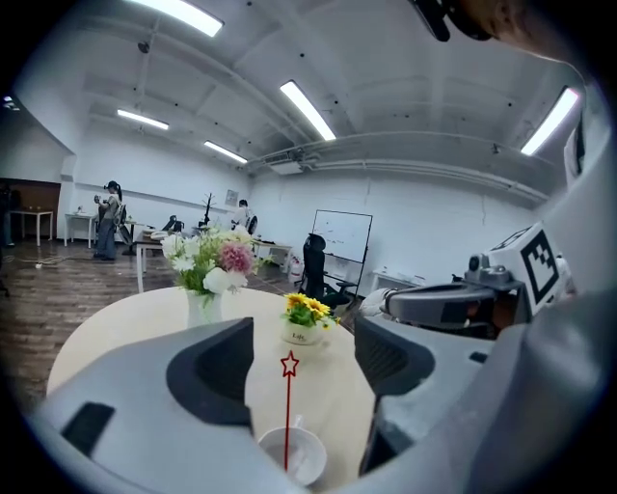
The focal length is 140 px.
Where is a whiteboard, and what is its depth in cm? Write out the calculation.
Position in the image: (345, 232)
Edge pixels: (336, 254), (345, 212)
Apparent size = sqrt((345 - 336)**2 + (254 - 212)**2) = 43 px
Actual size ~ 84.1 cm
Depth = focal length * actual size / apparent size = 140 * 84.1 / 43 = 273.8 cm
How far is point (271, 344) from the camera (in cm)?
42.6
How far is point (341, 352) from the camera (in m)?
0.434
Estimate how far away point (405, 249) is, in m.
2.472
